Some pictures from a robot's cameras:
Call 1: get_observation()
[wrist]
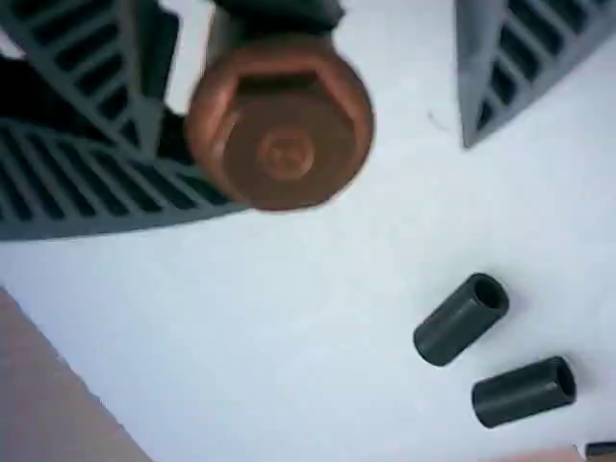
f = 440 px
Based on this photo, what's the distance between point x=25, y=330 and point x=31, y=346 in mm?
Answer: 9 millimeters
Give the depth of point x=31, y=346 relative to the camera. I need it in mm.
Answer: 229 millimeters
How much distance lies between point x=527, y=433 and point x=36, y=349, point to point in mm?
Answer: 299 millimeters
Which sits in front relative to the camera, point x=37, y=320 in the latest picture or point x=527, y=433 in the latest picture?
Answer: point x=37, y=320 in the latest picture
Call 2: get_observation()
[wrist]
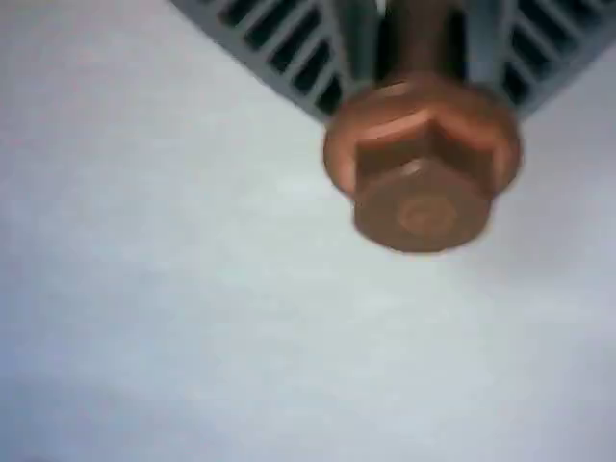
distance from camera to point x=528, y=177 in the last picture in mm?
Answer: 142 millimeters
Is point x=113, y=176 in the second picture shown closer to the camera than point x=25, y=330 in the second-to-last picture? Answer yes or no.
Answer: yes
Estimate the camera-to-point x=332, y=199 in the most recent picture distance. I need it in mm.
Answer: 140 millimeters
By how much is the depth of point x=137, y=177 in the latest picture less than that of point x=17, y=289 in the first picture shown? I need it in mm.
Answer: 105 millimeters
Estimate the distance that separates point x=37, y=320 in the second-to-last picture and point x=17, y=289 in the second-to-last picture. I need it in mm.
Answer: 20 millimeters
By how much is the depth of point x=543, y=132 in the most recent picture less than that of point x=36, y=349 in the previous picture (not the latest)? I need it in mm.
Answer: 94 millimeters
